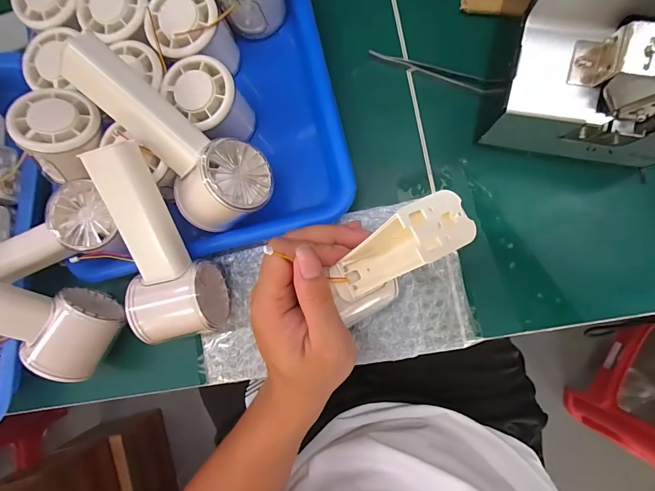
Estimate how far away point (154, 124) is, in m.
0.234
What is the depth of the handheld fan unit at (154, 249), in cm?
27.2
